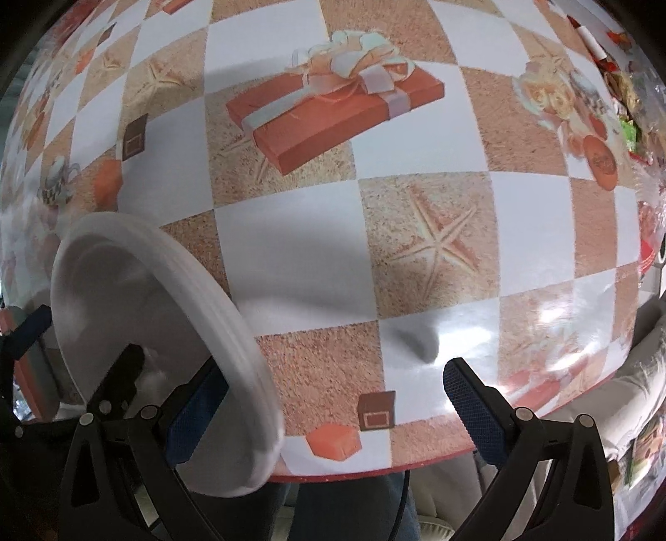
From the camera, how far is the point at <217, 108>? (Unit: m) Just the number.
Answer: 0.089
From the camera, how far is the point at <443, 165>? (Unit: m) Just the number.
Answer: 0.095
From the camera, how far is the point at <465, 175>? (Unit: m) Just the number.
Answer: 0.095
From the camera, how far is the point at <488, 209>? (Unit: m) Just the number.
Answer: 0.098
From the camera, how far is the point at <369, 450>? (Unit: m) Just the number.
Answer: 0.130
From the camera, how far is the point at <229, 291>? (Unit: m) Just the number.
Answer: 0.109
